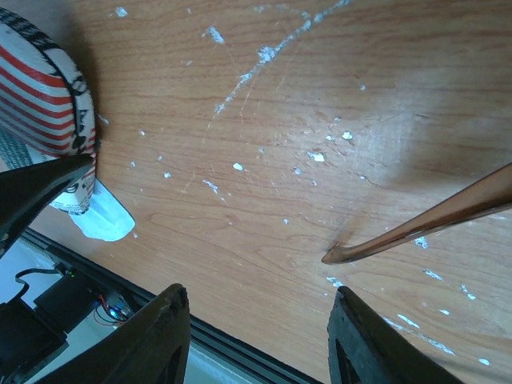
> TCP to the case @ [44, 88], side/vertical/depth components (m)? Format: JSON Count left and up and forward as positive.
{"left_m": 0.097, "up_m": 0.050, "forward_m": 0.072}
